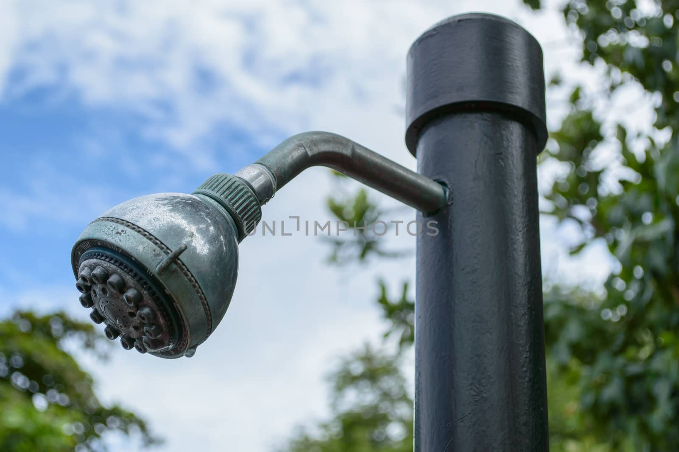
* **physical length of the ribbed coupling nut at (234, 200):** 3.4 cm.
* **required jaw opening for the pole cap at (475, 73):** 7.8 cm.
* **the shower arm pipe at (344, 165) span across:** 1.9 cm.
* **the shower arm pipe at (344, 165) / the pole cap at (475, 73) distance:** 9.5 cm.
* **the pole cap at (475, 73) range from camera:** 55.0 cm.
